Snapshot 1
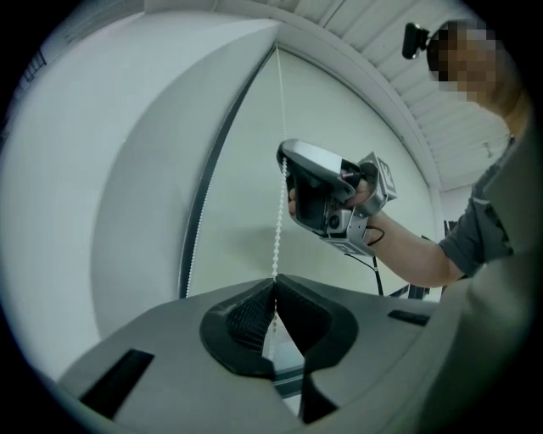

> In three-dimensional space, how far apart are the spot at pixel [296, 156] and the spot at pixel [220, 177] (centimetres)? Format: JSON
{"estimate_cm": 20.5}
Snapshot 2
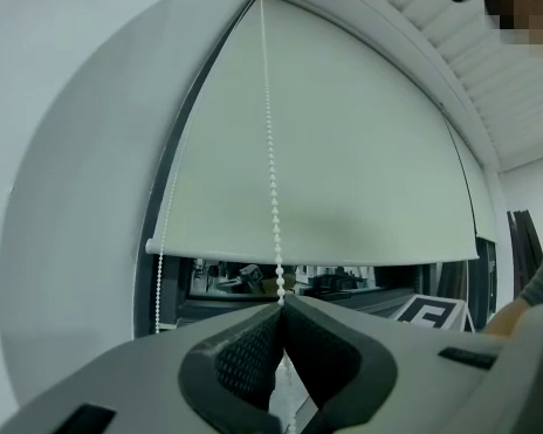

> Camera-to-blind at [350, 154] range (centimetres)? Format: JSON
{"estimate_cm": 40.9}
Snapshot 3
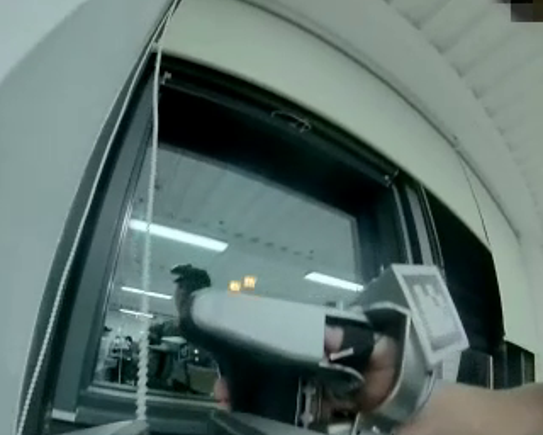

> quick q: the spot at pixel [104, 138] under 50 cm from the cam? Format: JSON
{"estimate": true}
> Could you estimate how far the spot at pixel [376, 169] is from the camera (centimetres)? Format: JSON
{"estimate_cm": 89.7}
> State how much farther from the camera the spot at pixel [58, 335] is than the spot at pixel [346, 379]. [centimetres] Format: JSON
{"estimate_cm": 7.1}
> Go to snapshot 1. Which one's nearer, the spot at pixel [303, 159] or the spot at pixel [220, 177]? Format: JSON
{"estimate": "spot at pixel [303, 159]"}
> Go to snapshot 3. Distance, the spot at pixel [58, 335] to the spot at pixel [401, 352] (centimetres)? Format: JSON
{"estimate_cm": 35.3}
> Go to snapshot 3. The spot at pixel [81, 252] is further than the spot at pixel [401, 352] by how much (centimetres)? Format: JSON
{"estimate_cm": 13.8}
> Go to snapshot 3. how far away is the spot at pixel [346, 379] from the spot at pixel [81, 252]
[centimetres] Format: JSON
{"estimate_cm": 34.1}
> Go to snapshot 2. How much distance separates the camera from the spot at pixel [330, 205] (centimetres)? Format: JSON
{"estimate_cm": 35.3}
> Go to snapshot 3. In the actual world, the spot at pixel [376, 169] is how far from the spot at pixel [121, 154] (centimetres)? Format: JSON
{"estimate_cm": 76.8}
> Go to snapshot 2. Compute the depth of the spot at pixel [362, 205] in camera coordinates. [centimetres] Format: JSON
{"estimate_cm": 38.5}
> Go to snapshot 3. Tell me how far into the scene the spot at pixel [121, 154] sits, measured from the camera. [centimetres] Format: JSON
{"estimate_cm": 40.4}
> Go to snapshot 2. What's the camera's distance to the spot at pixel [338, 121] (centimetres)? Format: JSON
{"estimate_cm": 42.3}
